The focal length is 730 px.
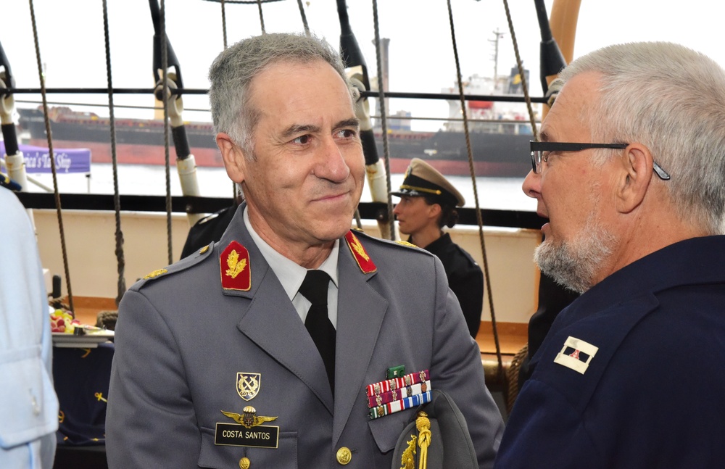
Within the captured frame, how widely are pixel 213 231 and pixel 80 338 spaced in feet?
2.04

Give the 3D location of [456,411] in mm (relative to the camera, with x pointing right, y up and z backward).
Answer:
(139, -263, -1090)

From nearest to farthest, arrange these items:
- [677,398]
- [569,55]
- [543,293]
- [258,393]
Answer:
[677,398]
[258,393]
[543,293]
[569,55]

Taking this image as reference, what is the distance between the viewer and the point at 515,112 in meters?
8.52

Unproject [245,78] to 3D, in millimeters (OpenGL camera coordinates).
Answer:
(-178, 237, -1116)

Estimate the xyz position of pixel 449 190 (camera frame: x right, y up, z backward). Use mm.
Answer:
(406, 205, -3410)

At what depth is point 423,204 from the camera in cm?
339

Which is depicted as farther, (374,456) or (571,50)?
(571,50)

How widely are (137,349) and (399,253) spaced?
49 cm

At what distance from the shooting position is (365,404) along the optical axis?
1.12 meters

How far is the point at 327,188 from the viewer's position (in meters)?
1.11

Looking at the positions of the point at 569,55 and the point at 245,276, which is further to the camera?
the point at 569,55

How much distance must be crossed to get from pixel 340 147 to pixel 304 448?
454mm

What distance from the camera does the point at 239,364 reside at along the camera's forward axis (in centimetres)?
108

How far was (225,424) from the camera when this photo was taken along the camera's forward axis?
3.44 ft

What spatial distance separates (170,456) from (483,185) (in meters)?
6.95

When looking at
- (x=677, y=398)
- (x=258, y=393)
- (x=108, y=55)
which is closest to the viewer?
(x=677, y=398)

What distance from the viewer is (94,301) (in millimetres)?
6227

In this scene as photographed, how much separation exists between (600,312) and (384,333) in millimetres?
419

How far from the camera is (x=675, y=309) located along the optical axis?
78cm

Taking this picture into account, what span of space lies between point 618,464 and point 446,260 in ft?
8.01

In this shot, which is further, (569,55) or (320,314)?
(569,55)

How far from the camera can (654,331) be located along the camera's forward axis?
76 cm
